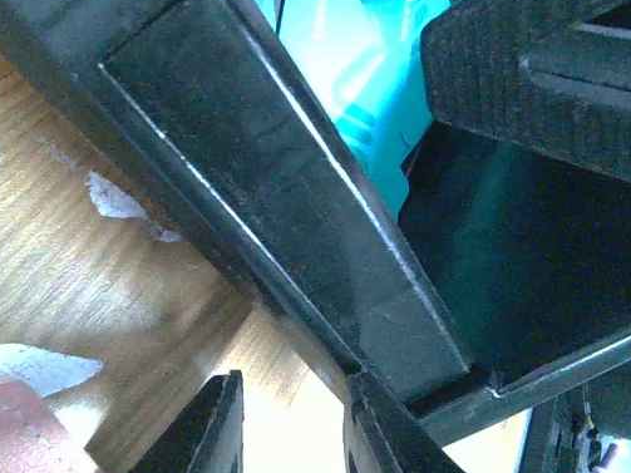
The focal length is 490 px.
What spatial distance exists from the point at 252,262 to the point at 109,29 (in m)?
0.04

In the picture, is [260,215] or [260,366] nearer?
[260,215]

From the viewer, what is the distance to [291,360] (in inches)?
5.05

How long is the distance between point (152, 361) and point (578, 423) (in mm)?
268

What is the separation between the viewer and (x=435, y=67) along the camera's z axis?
0.07 m

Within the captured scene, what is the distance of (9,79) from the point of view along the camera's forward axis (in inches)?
3.11

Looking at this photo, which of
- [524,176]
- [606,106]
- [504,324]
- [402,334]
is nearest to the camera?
[606,106]

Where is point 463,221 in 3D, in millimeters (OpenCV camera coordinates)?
(41, -4, 140)

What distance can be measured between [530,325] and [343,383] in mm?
43

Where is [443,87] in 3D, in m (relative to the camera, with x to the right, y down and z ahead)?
(0.019, -0.022, 0.073)

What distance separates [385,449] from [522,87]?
5.3cm

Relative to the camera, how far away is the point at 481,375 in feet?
0.31

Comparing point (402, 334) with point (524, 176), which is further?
point (524, 176)

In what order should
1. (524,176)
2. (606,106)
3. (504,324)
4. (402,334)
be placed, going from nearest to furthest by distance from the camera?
(606,106) → (402,334) → (504,324) → (524,176)

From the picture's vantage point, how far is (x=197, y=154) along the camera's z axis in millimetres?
63

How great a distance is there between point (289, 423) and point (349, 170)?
81 mm

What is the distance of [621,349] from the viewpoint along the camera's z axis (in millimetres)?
97

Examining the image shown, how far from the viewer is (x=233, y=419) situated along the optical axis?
8.8 cm

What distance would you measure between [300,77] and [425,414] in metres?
0.07

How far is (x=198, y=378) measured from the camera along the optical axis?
0.11 metres

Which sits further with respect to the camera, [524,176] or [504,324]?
[524,176]

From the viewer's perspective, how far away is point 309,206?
0.07 m

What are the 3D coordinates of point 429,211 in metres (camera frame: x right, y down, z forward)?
(0.034, -0.008, 0.149)
